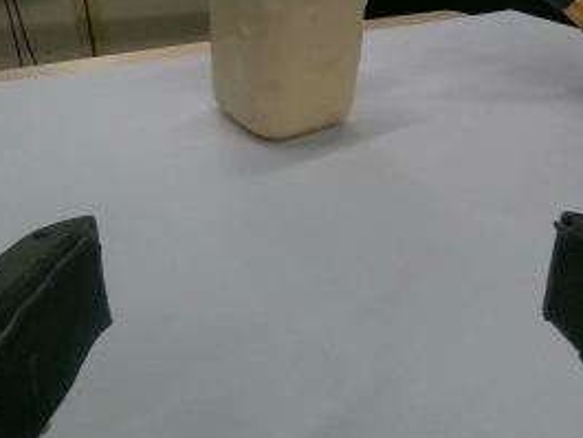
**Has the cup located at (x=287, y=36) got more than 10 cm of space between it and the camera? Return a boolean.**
True

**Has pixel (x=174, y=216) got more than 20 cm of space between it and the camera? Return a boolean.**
True

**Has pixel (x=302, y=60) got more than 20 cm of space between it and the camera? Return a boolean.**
True

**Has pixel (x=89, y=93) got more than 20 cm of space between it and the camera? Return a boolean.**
True

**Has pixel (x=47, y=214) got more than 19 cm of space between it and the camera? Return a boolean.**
True

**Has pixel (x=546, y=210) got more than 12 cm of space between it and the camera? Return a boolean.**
True

